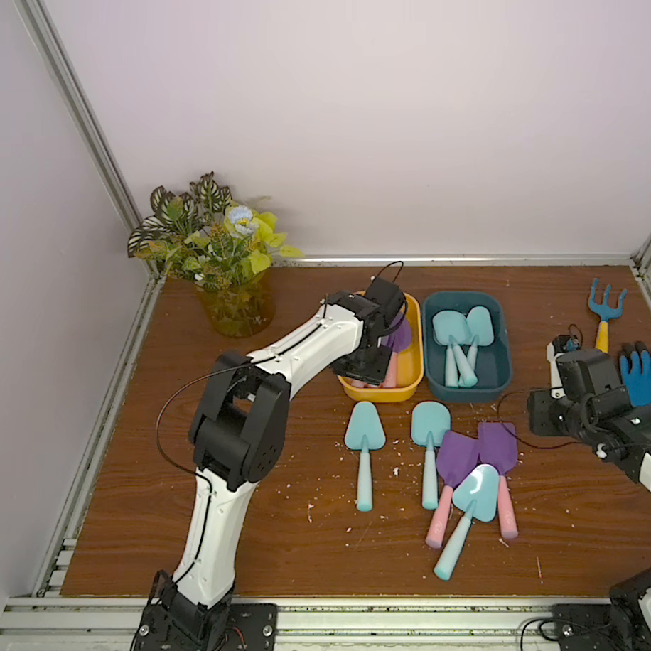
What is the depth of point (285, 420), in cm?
57.6
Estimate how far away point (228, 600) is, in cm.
68.7
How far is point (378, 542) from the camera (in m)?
0.834
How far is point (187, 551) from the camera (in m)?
0.630
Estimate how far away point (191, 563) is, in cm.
62.8
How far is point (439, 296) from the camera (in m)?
1.079
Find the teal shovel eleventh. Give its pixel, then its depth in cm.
(479, 319), 108.9 cm
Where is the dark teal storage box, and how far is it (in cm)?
(495, 368), 102.7 cm
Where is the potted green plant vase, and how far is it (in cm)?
(228, 251), 99.0 cm
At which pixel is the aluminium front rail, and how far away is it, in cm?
(347, 635), 76.5 cm
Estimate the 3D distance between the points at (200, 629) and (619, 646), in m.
0.567
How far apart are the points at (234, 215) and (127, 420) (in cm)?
44.6
